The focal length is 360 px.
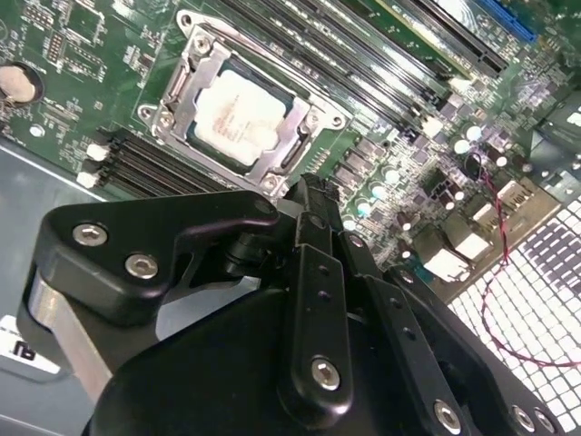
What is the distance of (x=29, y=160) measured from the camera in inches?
8.60

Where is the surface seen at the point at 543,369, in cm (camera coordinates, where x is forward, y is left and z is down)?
(15.6, -11.2, 6.7)

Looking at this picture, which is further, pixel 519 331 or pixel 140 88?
pixel 140 88

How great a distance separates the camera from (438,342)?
99 millimetres

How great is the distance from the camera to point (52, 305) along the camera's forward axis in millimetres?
70

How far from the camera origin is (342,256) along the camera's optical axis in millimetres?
116

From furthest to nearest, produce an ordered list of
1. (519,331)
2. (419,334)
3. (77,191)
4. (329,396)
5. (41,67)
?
(77,191) > (41,67) > (519,331) > (419,334) > (329,396)

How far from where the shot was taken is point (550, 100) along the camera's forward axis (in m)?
0.193

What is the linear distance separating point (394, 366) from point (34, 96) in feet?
0.750

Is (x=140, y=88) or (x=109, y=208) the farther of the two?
(x=140, y=88)

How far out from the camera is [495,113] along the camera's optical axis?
198mm

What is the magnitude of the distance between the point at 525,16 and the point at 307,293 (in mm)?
181

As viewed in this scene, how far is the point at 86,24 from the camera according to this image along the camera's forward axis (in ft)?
0.604

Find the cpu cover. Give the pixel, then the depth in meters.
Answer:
(299, 138), 0.205 meters

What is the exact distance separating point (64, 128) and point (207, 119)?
3.56 inches

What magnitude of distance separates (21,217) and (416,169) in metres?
0.231

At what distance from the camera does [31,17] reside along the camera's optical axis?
0.184 metres

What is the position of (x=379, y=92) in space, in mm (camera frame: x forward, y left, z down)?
(193, -49, -67)
